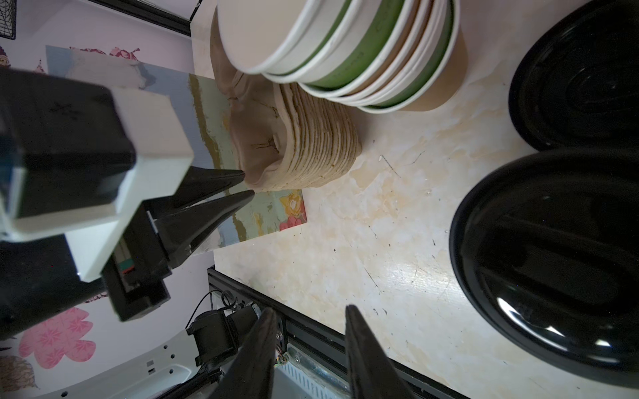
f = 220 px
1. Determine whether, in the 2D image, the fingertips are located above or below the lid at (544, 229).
below
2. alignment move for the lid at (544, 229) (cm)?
9.2 cm to the right; 3.6 cm up
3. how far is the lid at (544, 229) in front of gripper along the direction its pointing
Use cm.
1.1 cm
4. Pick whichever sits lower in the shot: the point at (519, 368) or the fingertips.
the point at (519, 368)
